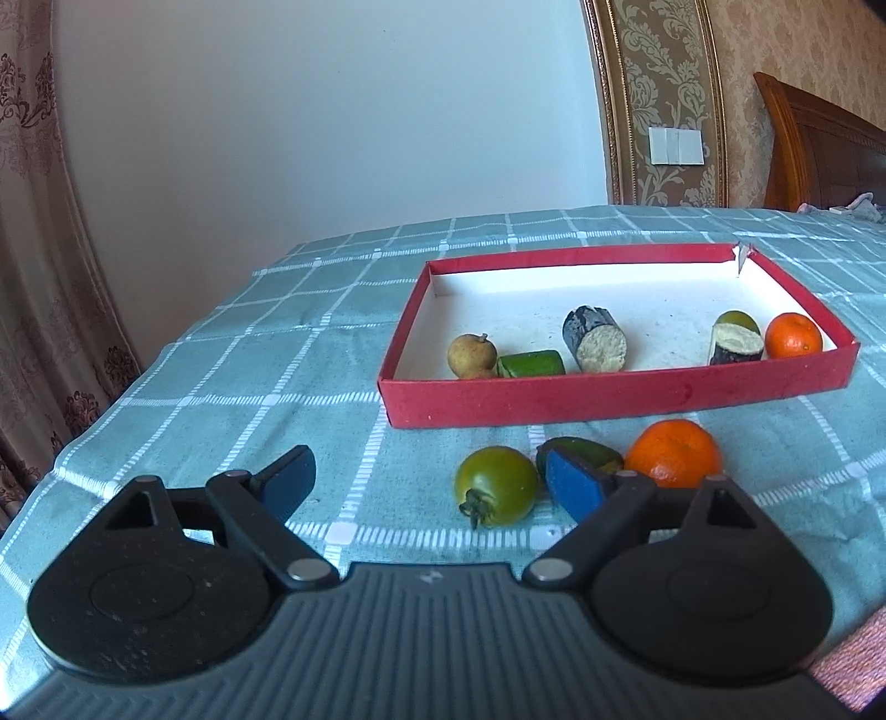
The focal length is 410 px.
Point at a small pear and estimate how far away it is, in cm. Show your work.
Pixel: (471, 356)
Endpoints: (446, 357), (497, 355)
Span in pixels = √((497 − 446)² + (357 − 355)²) = 51 px
Actual span ≈ 3.1 cm
Distance from the camera = focal length × actual span / span in pixels = 410 × 3.1 / 51 = 24.9 cm
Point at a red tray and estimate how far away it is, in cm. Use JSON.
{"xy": [609, 396], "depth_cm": 19.6}
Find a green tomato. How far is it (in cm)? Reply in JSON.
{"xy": [496, 485], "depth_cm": 15.4}
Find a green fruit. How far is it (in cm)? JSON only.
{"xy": [737, 320], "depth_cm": 21.1}
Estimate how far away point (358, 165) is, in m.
0.801
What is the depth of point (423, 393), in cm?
21.2
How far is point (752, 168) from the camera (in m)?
0.859
